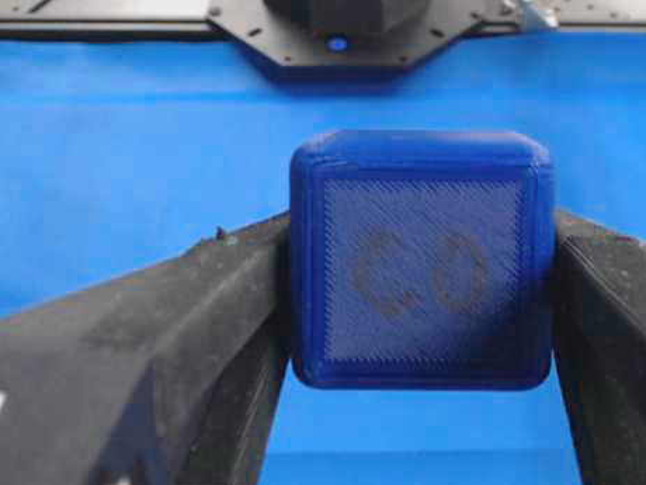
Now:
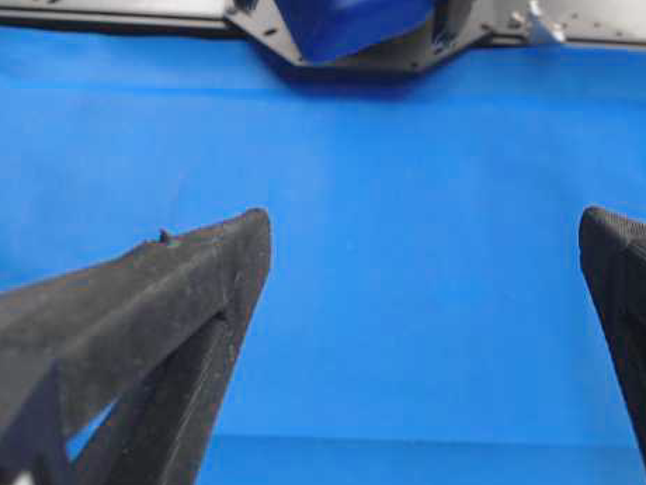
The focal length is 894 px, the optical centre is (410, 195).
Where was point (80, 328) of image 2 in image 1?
on the gripper
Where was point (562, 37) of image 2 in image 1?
[554, 22]
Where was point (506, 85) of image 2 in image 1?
[498, 74]
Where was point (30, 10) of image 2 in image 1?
[9, 21]
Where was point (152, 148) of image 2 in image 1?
[138, 158]
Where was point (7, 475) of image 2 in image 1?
on the gripper
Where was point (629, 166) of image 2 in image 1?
[628, 153]
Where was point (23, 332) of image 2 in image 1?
on the gripper
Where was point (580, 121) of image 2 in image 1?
[576, 108]
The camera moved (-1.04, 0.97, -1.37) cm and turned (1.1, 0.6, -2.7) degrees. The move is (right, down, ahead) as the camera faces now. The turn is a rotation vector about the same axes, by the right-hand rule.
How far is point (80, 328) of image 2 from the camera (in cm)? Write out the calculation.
In image 1: it moves with the camera, so can't triangulate
Estimated depth ~ 10.1 cm
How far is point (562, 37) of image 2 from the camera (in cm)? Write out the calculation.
In image 1: (554, 22)
Lens distortion: small
With the camera's turn undone = (554, 22) rotated by (-1.1, -0.6, 2.7) degrees = (551, 47)
Shift in x = 551 - 562 = -11 px
Pixels from centre = 551 - 410 = 141 px
Depth = (focal length * move right - pixels from centre * move ahead) / shift = (894 * (-1.04) - 141 * (-1.37)) / (-11) = (-929.76 - (-193.17)) / (-11) = -736.59 / (-11) = 67.0 cm
